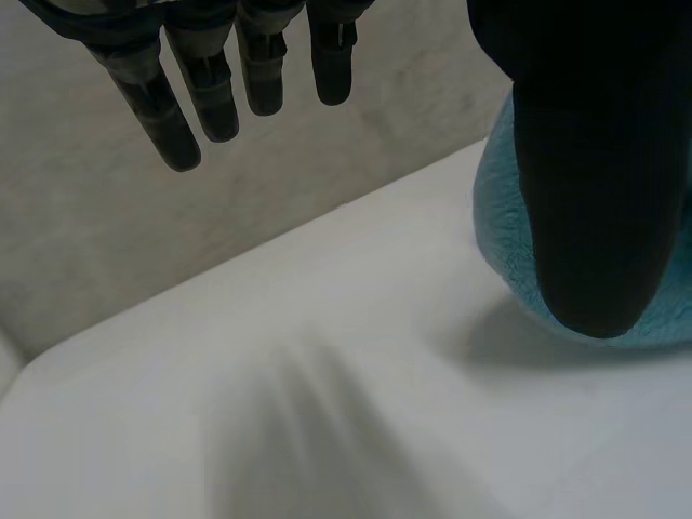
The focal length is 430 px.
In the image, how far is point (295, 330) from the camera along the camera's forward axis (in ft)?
1.273

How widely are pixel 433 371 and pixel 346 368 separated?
0.067m

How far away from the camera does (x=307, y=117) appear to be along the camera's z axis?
63.1 centimetres

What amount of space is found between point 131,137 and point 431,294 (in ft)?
1.464

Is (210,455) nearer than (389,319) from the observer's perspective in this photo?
Yes

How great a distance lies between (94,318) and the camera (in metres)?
0.583

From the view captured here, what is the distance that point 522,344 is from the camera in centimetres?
27.6

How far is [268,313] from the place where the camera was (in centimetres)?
43.7

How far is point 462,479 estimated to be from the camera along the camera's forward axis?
0.689 ft

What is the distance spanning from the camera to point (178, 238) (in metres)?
0.604

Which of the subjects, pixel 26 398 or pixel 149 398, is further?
pixel 26 398

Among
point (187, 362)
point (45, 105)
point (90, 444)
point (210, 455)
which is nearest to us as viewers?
point (210, 455)

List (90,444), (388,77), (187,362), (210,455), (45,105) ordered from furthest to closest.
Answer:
(388,77) → (45,105) → (187,362) → (90,444) → (210,455)

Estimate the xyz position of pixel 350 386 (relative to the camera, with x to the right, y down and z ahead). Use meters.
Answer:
(0.003, 0.086, 0.297)

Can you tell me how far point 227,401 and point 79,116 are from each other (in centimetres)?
42.6

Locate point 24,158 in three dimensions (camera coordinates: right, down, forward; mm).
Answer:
(-396, -129, 515)

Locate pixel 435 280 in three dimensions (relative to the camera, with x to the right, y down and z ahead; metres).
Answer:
(0.079, 0.016, 0.381)

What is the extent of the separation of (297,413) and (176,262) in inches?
15.56

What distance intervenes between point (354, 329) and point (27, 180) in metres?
0.463

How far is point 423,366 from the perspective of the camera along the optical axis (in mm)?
289

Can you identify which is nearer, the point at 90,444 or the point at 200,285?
the point at 90,444

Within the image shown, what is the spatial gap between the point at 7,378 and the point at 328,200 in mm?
473

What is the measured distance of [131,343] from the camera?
0.487 m
